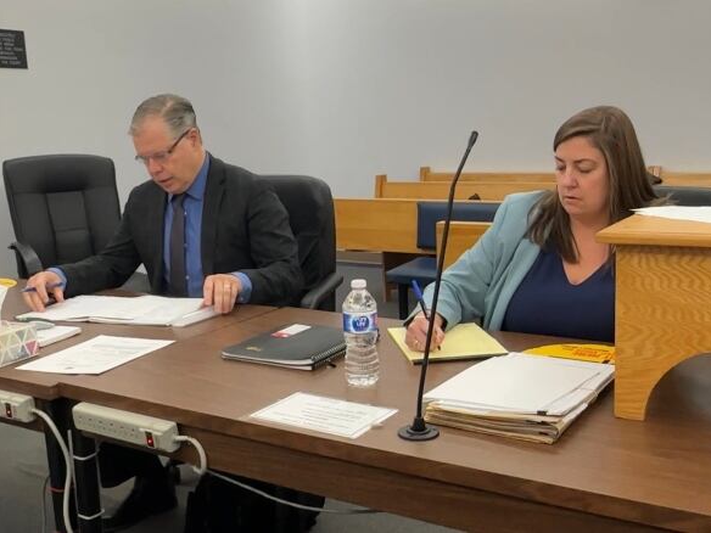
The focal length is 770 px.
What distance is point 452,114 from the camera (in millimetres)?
5648

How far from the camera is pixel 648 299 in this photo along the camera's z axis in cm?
107

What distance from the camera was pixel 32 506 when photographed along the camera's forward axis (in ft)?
7.97

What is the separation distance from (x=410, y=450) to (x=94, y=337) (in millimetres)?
939

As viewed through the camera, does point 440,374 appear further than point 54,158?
No

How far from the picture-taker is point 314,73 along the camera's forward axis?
591cm

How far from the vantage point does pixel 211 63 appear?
15.6ft

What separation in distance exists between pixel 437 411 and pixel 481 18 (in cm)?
479

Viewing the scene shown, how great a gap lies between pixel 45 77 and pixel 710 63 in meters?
3.90

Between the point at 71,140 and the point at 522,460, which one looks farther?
the point at 71,140

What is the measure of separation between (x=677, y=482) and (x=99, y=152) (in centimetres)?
367

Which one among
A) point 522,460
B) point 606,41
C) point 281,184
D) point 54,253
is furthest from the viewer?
point 606,41

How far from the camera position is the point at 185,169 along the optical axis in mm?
2212

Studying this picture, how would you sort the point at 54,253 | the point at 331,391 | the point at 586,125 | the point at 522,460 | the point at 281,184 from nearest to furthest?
the point at 522,460 < the point at 331,391 < the point at 586,125 < the point at 281,184 < the point at 54,253

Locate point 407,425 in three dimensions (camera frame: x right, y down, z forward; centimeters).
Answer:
(8, 23, 113)

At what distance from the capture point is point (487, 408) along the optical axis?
3.60 feet

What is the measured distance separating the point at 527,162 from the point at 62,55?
314 centimetres

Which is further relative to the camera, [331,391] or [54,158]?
[54,158]

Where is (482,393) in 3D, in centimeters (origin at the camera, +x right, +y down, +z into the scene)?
(19, 19, 117)

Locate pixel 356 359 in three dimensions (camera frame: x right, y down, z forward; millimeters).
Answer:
(1, 171, 1409)

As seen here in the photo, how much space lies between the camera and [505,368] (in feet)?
4.31

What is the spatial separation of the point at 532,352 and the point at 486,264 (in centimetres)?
44

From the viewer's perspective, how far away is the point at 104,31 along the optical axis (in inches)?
158
